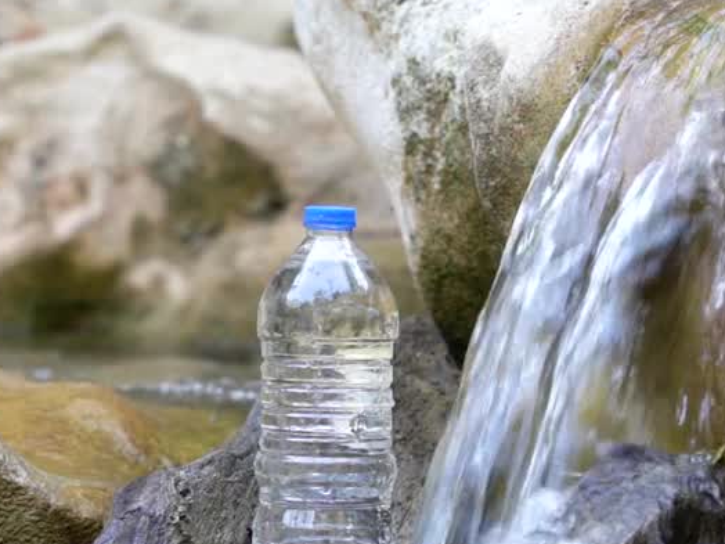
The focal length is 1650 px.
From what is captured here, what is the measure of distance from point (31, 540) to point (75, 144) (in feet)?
15.3

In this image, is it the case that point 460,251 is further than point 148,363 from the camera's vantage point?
No

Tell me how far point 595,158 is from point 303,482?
0.78 m

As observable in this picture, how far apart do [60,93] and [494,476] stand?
5236mm

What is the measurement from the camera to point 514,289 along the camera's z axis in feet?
8.54

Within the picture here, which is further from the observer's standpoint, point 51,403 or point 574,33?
point 51,403

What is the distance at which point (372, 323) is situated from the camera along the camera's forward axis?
10.6ft

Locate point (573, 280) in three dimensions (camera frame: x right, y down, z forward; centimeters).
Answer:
(31, 1, 246)

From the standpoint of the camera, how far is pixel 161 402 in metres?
4.54

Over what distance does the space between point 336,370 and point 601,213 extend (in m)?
0.94

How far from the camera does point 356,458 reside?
3063 millimetres

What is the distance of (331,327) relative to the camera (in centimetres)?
340

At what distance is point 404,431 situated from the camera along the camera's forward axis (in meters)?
3.13

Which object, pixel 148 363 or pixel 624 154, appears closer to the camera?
pixel 624 154

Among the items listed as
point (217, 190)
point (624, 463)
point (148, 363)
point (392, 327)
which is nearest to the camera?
point (624, 463)

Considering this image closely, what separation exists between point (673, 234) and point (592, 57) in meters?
0.54

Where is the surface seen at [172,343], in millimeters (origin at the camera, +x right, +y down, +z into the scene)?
(-772, 291, 6667)

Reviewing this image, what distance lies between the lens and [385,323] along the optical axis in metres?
3.21

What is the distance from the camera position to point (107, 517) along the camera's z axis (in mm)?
2757

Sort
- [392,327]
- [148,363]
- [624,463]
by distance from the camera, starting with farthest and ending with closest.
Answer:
1. [148,363]
2. [392,327]
3. [624,463]

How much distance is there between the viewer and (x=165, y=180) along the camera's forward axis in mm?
6986

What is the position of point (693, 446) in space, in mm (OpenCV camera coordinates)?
(436, 231, 2219)

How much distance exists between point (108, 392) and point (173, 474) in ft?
2.95
